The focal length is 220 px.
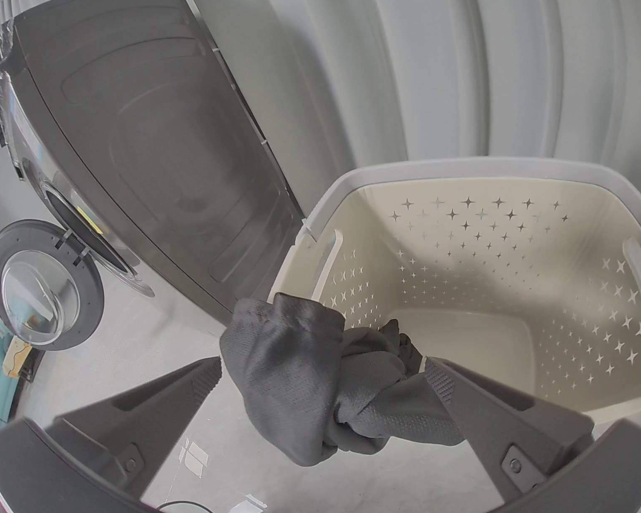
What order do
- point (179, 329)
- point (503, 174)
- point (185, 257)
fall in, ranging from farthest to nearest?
point (179, 329) > point (185, 257) > point (503, 174)

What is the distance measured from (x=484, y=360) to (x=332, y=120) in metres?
0.613

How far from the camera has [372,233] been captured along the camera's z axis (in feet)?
1.072

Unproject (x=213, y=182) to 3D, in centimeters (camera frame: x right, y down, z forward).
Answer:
(-20.0, -13.9, 36.9)

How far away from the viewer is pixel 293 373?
0.105 m

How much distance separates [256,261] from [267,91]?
1.309ft

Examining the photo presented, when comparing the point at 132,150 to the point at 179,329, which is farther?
the point at 179,329

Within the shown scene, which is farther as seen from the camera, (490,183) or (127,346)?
(127,346)

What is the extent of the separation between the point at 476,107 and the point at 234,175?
0.506 meters

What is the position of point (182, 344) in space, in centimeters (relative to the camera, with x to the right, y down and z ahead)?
(-48.5, 31.4, 65.7)

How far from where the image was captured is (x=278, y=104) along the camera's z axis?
0.441 m

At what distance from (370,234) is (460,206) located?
0.440 feet

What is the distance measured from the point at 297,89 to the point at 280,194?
267 mm

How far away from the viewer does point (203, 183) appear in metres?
0.350

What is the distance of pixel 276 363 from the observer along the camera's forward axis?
0.108 meters

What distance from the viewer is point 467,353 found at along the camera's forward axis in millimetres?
364

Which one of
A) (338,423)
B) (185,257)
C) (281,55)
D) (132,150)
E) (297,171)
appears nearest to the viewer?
(338,423)

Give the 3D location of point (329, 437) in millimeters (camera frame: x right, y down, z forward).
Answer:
(6, 107, 106)

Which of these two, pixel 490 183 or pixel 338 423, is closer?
pixel 338 423

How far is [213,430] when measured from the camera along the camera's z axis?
0.427m

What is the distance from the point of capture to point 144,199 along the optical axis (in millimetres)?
255

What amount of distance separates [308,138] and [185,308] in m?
0.503

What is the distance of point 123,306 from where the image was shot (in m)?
1.010
